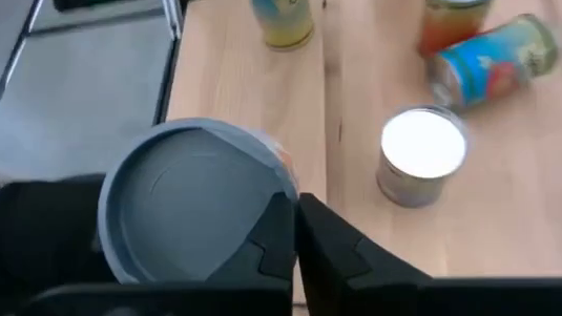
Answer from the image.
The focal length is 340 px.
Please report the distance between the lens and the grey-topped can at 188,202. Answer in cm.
Maybe 11.5 cm.
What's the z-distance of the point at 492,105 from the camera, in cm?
The depth is 38.1 cm.
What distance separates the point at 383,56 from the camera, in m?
Its depth is about 0.435 m.
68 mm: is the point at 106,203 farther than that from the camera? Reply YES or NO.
YES.
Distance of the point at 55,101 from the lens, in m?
It's roughly 1.649 m from the lens.
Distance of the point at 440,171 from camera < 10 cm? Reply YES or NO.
NO.
